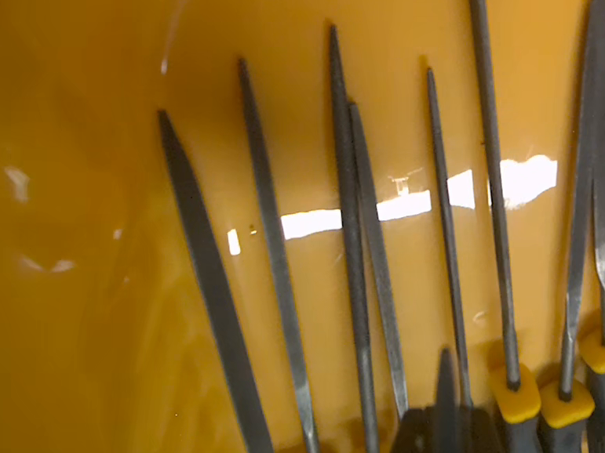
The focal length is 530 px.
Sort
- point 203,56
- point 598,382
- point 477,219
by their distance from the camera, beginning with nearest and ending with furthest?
point 203,56, point 477,219, point 598,382

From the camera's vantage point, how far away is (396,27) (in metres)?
0.106

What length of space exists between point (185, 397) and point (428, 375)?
0.067m

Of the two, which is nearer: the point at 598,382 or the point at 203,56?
the point at 203,56

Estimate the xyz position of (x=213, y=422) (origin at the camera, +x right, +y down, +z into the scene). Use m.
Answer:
(-0.018, 0.041, 0.142)

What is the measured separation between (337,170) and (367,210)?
1.2 centimetres

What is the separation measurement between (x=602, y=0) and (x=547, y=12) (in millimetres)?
14

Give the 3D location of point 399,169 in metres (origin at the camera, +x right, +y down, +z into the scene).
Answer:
(0.023, -0.012, 0.124)

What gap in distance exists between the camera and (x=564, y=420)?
159 mm

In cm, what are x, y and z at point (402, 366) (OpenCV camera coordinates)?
(2.9, 3.6, 15.1)

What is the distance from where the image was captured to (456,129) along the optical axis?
0.119 m

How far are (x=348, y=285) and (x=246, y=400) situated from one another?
0.118 feet

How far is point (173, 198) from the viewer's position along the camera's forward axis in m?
0.119

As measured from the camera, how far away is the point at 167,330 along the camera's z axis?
0.402 feet

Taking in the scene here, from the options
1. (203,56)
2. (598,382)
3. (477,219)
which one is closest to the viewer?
(203,56)

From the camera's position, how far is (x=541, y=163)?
0.125 m

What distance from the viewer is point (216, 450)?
0.143m

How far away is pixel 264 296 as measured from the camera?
13.9 cm

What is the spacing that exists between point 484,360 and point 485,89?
0.082 metres

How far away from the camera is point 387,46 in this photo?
10.8cm

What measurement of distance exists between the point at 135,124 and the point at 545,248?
10.5cm
